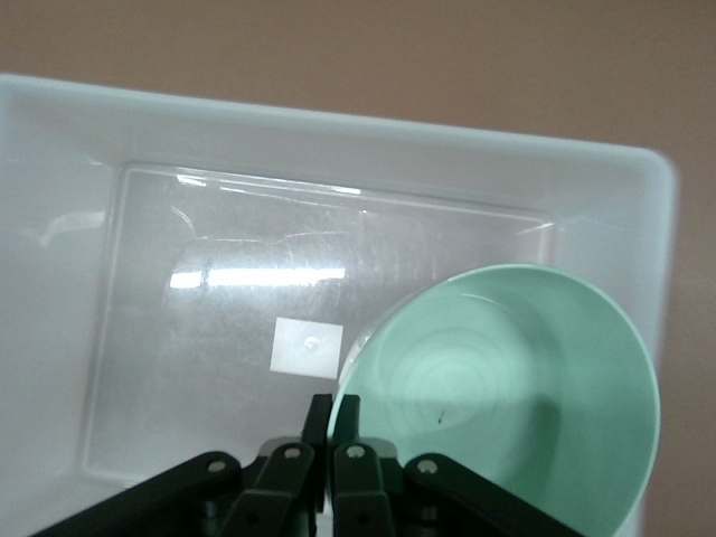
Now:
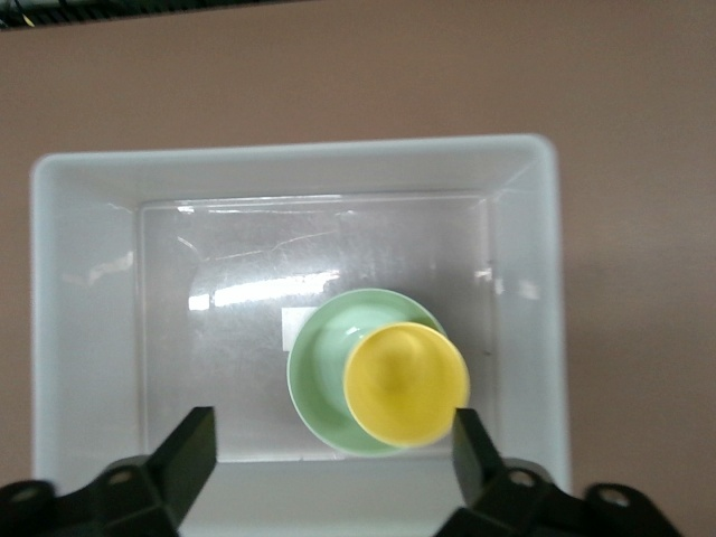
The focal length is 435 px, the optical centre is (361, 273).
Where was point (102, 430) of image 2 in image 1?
[26, 437]
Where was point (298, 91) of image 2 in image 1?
[339, 57]
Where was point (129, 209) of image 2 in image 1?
[111, 167]
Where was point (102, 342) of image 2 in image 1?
[45, 327]
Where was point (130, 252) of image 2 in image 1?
[103, 217]
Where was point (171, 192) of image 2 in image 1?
[166, 155]
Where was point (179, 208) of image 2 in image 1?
[172, 176]
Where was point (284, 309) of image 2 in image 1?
[280, 319]
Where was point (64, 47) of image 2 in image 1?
out of view
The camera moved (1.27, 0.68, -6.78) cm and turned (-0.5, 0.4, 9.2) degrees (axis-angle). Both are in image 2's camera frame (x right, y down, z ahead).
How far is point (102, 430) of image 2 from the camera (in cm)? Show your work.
Same point in image 1: (26, 437)
Lens distortion: small
Corrected for the turn = (26, 437) rotated by (0.5, -0.4, -9.2) degrees = (53, 485)
Shift in y = 485 − 430 = 55 px
Pixels from centre = 485 − 273 = 212 px
Depth = (focal length × move down − pixels from centre × move ahead) ÷ shift = (435 × 0.68 − 212 × (-6.78)) ÷ 55 = (295.8 − (-1437.36)) ÷ 55 = 1733.16 ÷ 55 = 31.5 cm
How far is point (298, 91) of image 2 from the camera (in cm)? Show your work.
Same point in image 1: (339, 57)
Lens distortion: small
Corrected for the turn = (339, 57) rotated by (0.5, -0.4, -9.2) degrees = (301, 59)
Shift in y = 59 − 91 = -32 px
Pixels from centre = 59 − 273 = -214 px
Depth = (focal length × move down − pixels from centre × move ahead) ÷ shift = (435 × 0.68 − (-214) × (-6.78)) ÷ (-32) = (295.8 − 1450.92) ÷ (-32) = -1155.12 ÷ (-32) = 36.1 cm
